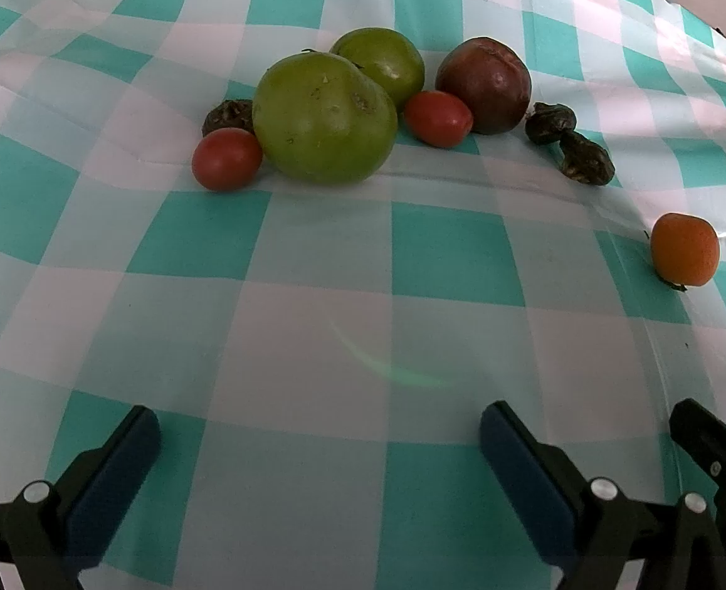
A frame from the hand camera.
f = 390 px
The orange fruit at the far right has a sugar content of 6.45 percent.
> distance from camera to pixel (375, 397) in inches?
4.1 inches
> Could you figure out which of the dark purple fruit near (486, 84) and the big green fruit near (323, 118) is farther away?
the dark purple fruit
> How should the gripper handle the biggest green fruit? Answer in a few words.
Open wide, then squeeze gently
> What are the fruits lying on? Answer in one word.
Tablecloth
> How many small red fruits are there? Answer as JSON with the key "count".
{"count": 2}
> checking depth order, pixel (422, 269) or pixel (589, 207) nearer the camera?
pixel (422, 269)
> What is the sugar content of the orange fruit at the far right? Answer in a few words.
6.45 percent
